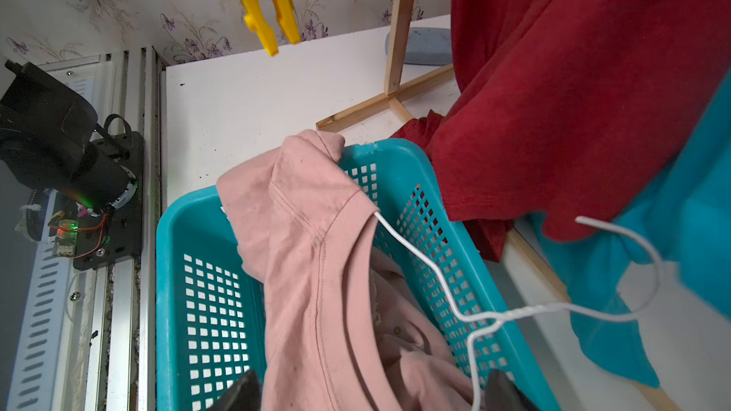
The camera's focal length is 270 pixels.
Sideways adjustment for the dusty pink cloth t-shirt seen at (367,399)? Give it in millimeters. Tell me briefly. It comes to 2 millimeters left.
Looking through the gripper camera, what's the vertical distance between the gripper's aim line and the dusty pink cloth t-shirt seen at (367,399)? Give it in millimeters. Tell me briefly. 87 millimeters down relative to the gripper axis.
If we only count the gripper's forward direction, how far is the dusty pink cloth t-shirt seen at (367,399) from the fingertips? Give it in millimeters. Tell me briefly. 52 millimeters along the approach axis.
